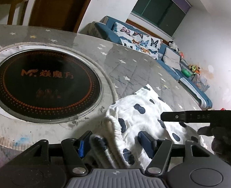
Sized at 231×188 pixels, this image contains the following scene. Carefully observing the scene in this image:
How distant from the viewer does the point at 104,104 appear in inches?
9.42

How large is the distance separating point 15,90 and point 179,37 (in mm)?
4037

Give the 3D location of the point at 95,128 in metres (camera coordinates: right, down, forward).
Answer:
(-0.030, 0.050, 0.185)

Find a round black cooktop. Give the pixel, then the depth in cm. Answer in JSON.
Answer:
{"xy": [47, 86], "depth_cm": 20.3}

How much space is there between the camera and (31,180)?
42mm

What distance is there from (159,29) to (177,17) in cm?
85.6

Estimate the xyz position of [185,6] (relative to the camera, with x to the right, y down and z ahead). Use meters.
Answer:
(2.034, -2.637, 2.761)

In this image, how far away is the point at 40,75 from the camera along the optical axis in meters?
0.216

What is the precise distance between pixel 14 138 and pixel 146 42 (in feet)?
8.428

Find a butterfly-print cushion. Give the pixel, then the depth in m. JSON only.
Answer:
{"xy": [138, 39], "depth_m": 2.221}

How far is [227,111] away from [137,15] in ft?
9.957

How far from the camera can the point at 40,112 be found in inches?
6.23

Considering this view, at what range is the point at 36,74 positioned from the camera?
0.701 feet

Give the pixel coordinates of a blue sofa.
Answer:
[169,69]

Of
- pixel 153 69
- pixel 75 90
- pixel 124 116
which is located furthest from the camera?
pixel 153 69

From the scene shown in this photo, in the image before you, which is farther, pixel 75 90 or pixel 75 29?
pixel 75 29

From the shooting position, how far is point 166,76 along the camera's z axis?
59.9 cm

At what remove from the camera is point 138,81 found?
1.269ft

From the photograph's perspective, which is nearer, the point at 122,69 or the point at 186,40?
the point at 122,69

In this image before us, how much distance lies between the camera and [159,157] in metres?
0.069
